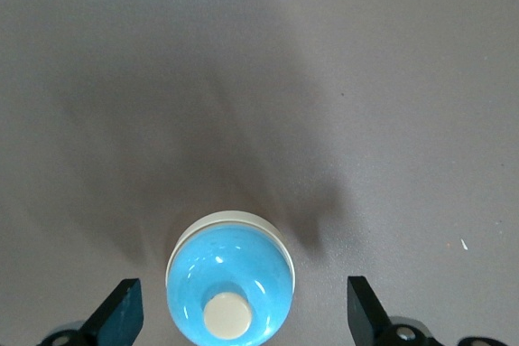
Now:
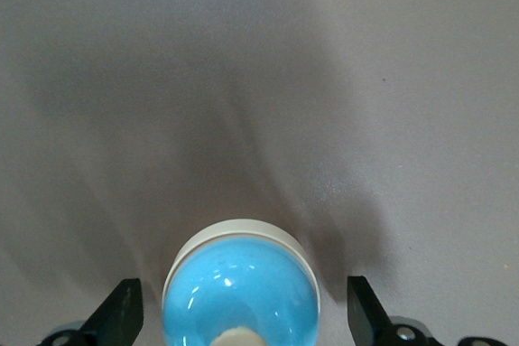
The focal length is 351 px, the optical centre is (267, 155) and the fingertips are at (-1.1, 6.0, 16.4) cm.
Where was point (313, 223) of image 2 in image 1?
[289, 212]
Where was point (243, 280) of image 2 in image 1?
[231, 258]
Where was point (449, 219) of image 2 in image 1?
[401, 207]
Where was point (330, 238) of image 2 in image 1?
[304, 224]
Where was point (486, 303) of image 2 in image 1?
[434, 275]
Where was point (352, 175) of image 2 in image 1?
[319, 173]
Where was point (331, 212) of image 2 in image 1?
[304, 203]
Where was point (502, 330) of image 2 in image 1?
[447, 297]
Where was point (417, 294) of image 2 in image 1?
[377, 269]
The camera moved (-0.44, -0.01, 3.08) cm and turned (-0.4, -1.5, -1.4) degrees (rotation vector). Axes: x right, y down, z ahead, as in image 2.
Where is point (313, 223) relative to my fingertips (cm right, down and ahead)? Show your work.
Match in image 1: (289, 212)
Lens distortion: small
Without the rotation = (289, 212) rotated by (0.4, 1.5, 1.4) degrees = (297, 210)
Shift in x = 297 - 313 = -16 px
Pixels from centre = 297 - 267 = 30 px
Depth = (focal length * move right - pixels from centre * move ahead) / shift = (351 * (-0.44) - 30 * 3.08) / (-16) = (-154.44 - 92.4) / (-16) = -246.84 / (-16) = 15.4 cm
Right of the camera = (x - centre x) * depth / focal length = (313 - 267) * 15.4 / 351 = 2.0 cm
Down from the camera = (y - centre y) * depth / focal length = (223 - 155) * 15.4 / 351 = 3.0 cm
Offset = (right, down, depth) - fingertips = (2.0, 3.0, 15.4) - (-1.1, 6.0, 16.4) = (3.1, -3.0, -1.0) cm
If I closed now, would that point be between the fingertips? no
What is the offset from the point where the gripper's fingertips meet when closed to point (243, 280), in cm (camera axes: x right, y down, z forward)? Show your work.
Match in image 1: (231, 258)
Lens distortion: small
Without the rotation = (231, 258) rotated by (0.4, 1.5, 1.4) degrees = (238, 254)
Shift in y = 254 - 280 = -26 px
Pixels from centre = 254 - 155 = 99 px
Depth = (focal length * move down - pixels from centre * move ahead) / shift = (351 * (-0.01) - 99 * 3.08) / (-26) = (-3.51 - 304.92) / (-26) = -308.43 / (-26) = 11.9 cm
Right of the camera = (x - centre x) * depth / focal length = (243 - 267) * 11.9 / 351 = -0.8 cm
Down from the camera = (y - centre y) * depth / focal length = (280 - 155) * 11.9 / 351 = 4.2 cm
Offset = (right, down, depth) - fingertips = (-0.8, 4.2, 11.9) - (-1.1, 6.0, 16.4) = (0.3, -1.8, -4.5) cm
If I closed now, would that point be between the fingertips? no
